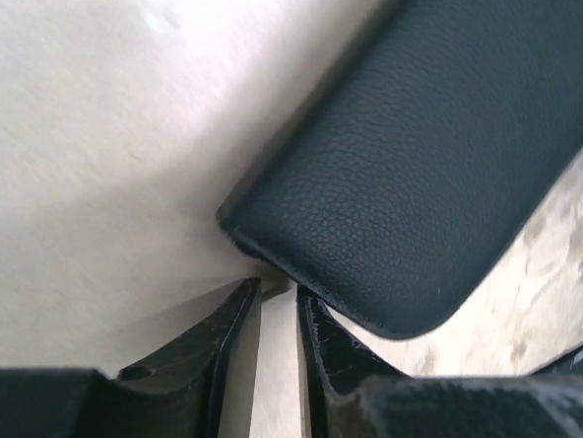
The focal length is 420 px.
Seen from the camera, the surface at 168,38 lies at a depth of 11 centimetres.
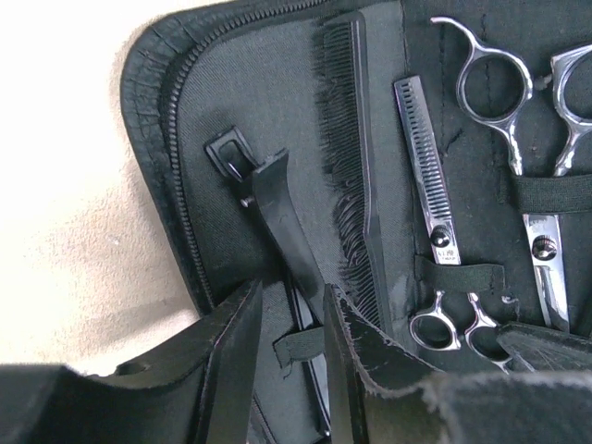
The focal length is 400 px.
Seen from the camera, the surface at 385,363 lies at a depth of 7 centimetres.
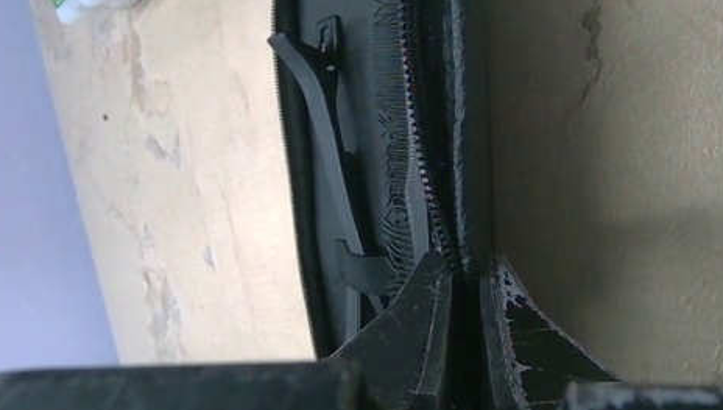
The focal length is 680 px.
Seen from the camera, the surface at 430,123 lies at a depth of 14 centimetres.
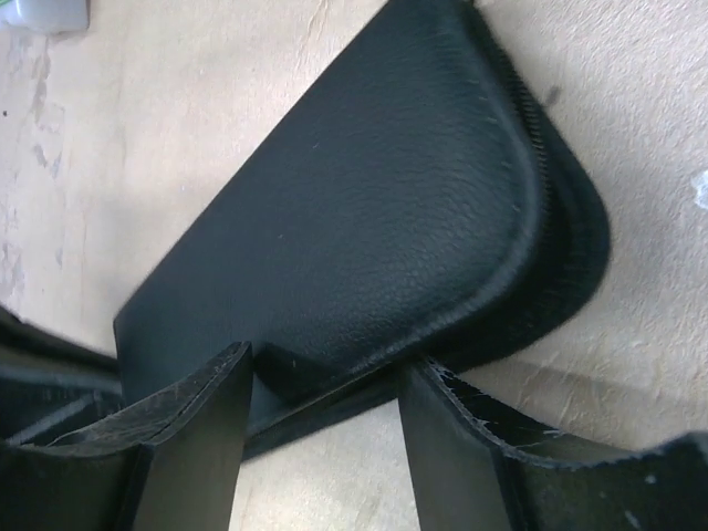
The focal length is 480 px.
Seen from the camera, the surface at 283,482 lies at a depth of 20 centimetres.
